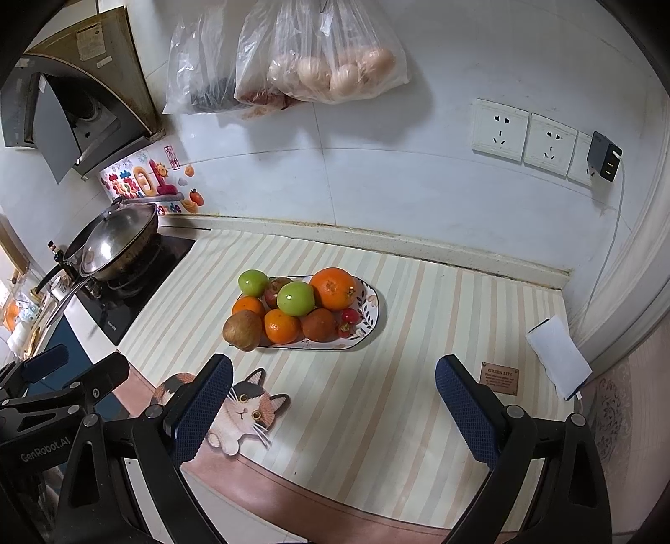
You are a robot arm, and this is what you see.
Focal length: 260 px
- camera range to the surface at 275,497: 27.2 cm
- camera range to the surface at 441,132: 32.7 cm
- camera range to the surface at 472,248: 47.0 cm
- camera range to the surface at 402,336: 42.4 cm
